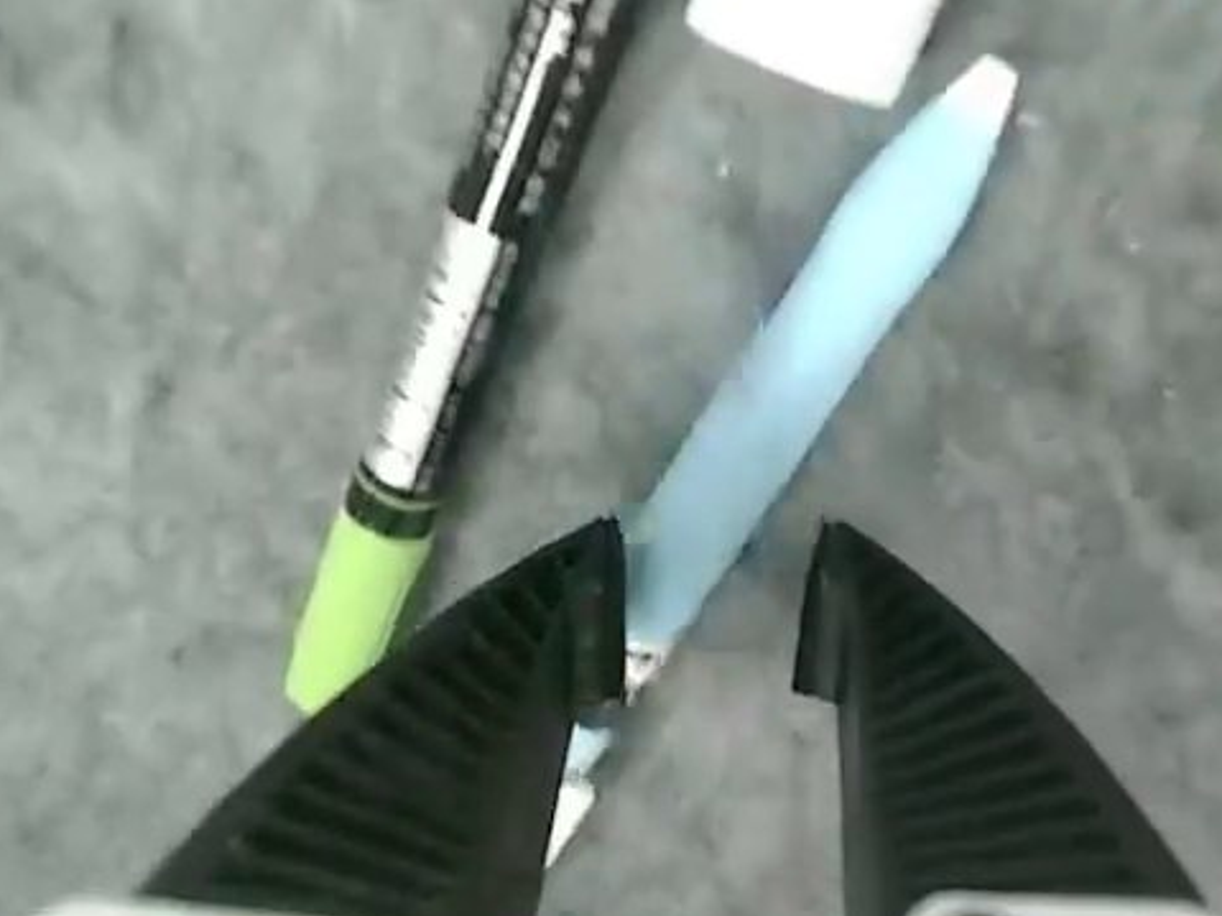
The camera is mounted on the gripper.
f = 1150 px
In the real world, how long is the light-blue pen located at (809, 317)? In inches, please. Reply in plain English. At its longest, the light-blue pen located at (809, 317) measures roughly 2.9 in.
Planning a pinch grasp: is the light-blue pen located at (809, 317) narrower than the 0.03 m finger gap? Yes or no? yes
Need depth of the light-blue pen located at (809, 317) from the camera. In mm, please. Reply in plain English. The depth of the light-blue pen located at (809, 317) is 118 mm.
